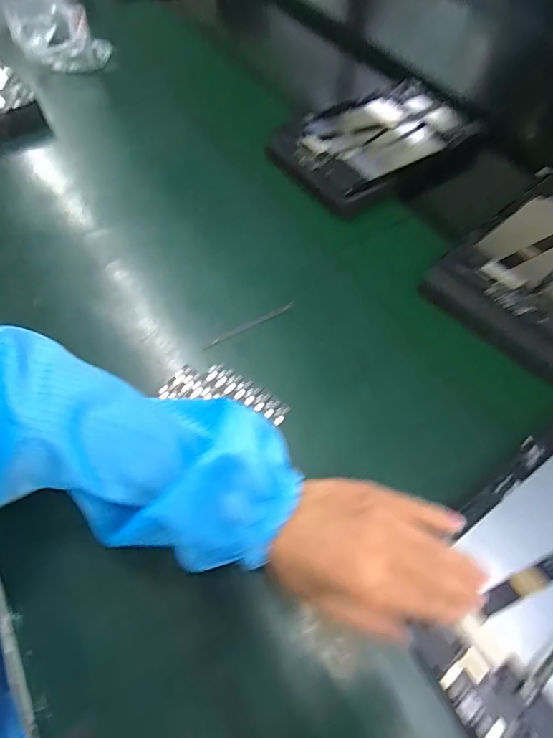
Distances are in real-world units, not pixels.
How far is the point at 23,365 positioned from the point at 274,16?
1.251m

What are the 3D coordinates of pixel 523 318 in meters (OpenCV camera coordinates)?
(0.224, -0.046, 0.373)

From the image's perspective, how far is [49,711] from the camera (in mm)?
248

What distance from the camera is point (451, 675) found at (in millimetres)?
235

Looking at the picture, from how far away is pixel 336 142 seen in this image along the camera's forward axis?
1.666ft

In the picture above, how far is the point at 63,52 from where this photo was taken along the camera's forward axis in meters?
0.623

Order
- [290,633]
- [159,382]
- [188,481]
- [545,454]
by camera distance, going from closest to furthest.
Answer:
[188,481]
[290,633]
[545,454]
[159,382]

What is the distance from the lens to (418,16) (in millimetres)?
1017

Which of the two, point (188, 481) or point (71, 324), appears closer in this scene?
point (188, 481)

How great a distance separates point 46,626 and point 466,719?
0.855ft

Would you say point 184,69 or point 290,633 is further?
point 184,69

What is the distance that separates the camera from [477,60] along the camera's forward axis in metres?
1.122

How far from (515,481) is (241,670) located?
22.4cm

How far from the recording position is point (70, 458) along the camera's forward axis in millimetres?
235

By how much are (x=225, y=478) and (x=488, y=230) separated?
1.263 ft

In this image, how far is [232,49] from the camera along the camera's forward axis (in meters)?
1.069

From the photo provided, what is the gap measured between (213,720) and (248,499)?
0.459ft

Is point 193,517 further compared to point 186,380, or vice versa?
point 186,380

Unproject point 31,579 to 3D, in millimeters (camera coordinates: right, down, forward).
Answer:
(-168, 144, 283)

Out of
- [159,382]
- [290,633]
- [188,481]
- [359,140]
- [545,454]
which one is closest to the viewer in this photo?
[188,481]

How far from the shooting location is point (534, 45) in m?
1.100

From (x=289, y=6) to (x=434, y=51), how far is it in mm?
397

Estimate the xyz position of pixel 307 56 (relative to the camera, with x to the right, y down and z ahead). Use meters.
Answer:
(0.082, -0.827, 1.091)
